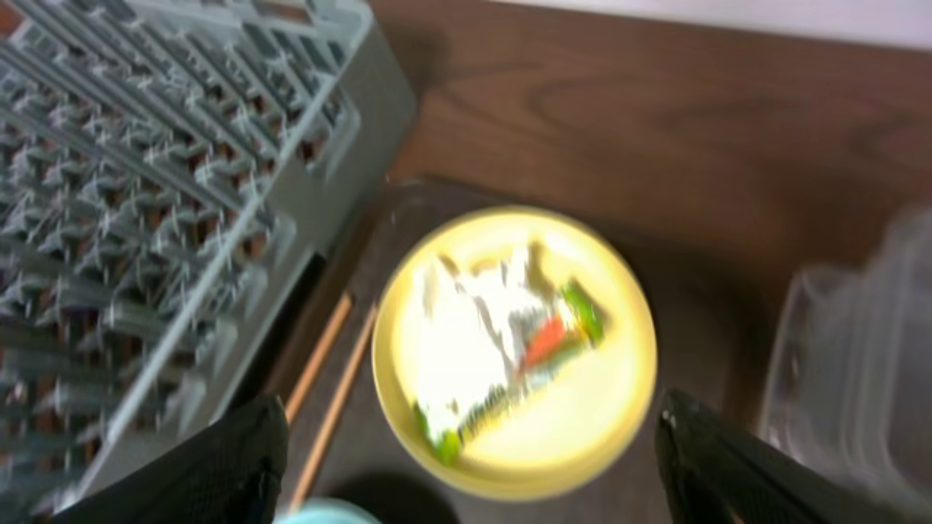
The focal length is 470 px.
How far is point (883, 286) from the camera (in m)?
0.220
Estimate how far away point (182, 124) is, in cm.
43.6
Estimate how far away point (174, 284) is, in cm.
38.4
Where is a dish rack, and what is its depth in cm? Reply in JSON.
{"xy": [208, 115], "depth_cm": 42.7}
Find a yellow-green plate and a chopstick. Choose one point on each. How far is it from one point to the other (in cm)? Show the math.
Yellow-green plate: pixel (535, 456), depth ≈ 29.8 cm
Chopstick: pixel (335, 409), depth ≈ 33.4 cm
Gap in the image plane ≈ 13.7 cm
Depth gap = 33.4 - 29.8 = 3.6 cm
Distance = √(gap in the image plane² + depth gap²) = √(13.7² + 3.6²) = 14.2 cm
